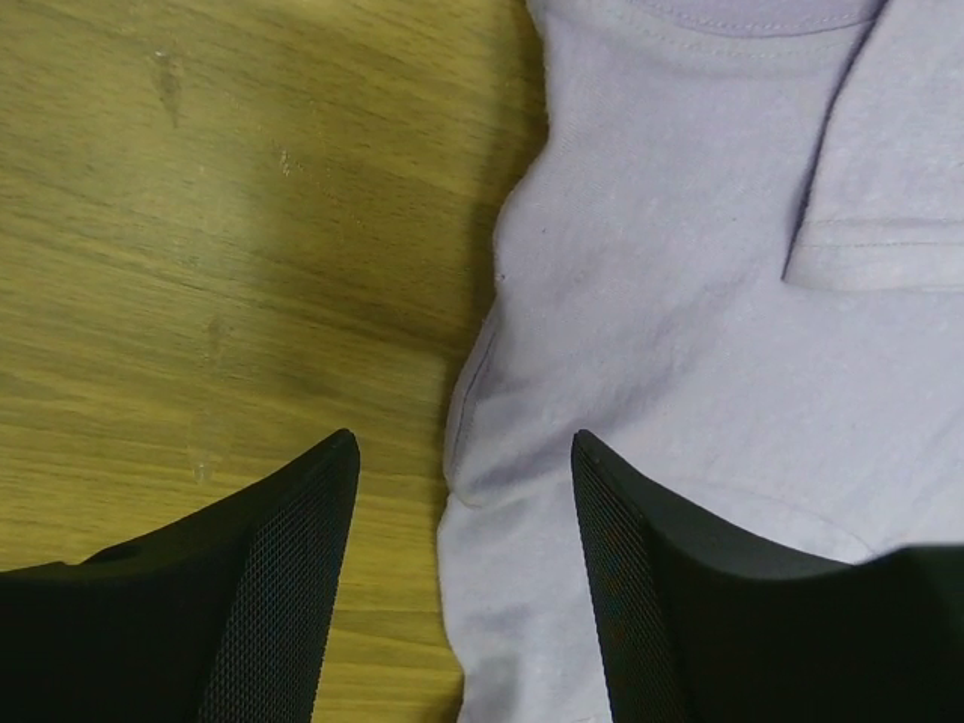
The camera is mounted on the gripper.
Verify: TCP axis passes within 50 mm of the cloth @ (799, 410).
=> no
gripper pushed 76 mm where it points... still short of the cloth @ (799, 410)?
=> no
